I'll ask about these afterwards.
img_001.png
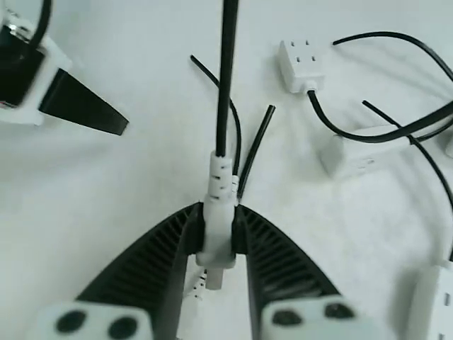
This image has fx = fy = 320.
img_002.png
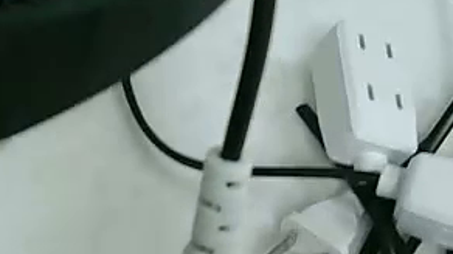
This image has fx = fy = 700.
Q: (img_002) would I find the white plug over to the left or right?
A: right
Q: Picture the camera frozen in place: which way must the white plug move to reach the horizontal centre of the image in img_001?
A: left
